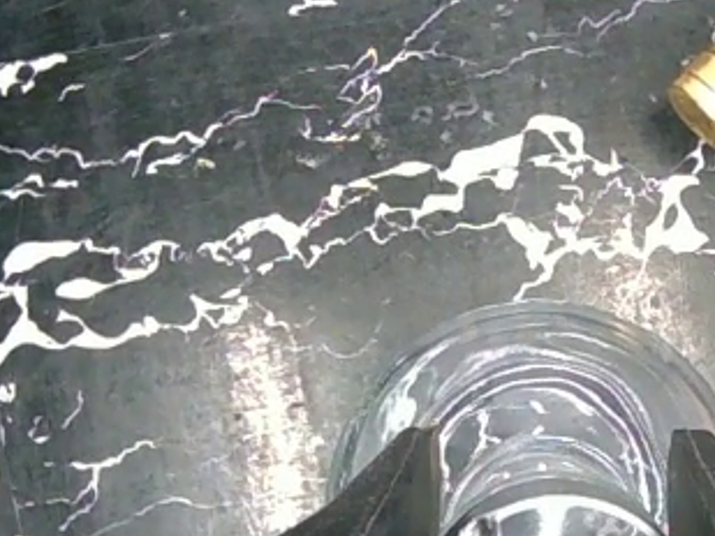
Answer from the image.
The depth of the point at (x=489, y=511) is 11 cm.
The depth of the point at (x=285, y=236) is 36 cm.
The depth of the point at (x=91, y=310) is 37 cm.
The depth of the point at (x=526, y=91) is 35 cm.
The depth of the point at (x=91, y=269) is 37 cm.
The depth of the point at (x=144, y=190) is 37 cm.
